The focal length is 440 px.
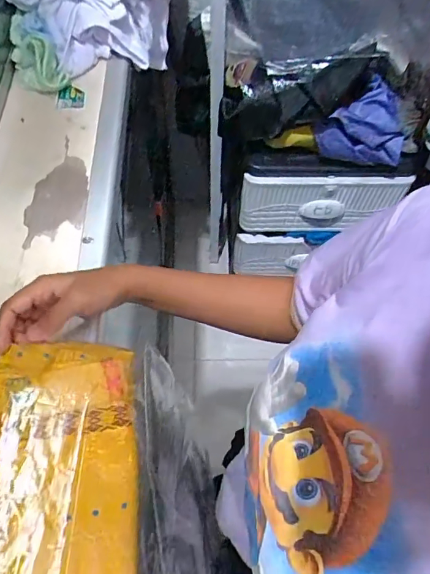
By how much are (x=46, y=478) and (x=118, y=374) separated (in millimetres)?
95

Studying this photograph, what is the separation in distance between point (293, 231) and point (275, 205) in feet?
0.361

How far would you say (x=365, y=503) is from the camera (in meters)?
0.261

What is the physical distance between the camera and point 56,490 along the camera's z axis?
0.330 m

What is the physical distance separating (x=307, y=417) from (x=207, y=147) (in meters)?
1.075

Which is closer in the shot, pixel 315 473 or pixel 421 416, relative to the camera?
pixel 421 416

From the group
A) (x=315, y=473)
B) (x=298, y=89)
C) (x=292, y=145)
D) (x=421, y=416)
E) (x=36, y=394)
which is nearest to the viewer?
(x=421, y=416)

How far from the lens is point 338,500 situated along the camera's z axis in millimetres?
276

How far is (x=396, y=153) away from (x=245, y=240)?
426mm

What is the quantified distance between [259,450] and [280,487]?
0.035 metres

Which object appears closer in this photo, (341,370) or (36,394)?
(341,370)

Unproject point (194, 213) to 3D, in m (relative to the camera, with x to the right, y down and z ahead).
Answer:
(-0.070, -0.251, 1.495)

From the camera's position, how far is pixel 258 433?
0.347 meters

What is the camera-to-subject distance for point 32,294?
1.313ft

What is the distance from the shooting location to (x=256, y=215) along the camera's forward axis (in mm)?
1091

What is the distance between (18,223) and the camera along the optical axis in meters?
0.505

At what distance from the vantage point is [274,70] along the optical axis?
819 millimetres

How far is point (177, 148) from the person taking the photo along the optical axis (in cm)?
125.2

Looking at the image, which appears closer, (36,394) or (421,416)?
(421,416)

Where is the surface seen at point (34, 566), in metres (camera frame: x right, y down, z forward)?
(-0.126, 0.195, 0.307)

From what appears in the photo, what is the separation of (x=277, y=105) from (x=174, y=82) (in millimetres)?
283

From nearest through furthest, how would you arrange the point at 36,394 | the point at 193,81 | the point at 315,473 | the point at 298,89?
the point at 315,473 < the point at 36,394 < the point at 298,89 < the point at 193,81

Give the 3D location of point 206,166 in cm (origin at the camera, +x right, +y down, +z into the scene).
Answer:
(-2.7, -36.5, 133.1)
